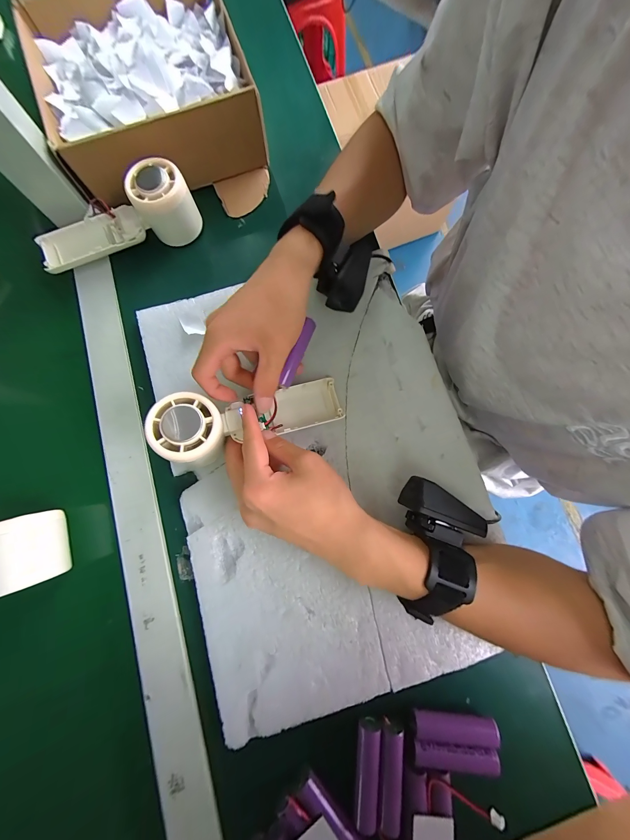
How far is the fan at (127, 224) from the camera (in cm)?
29.9
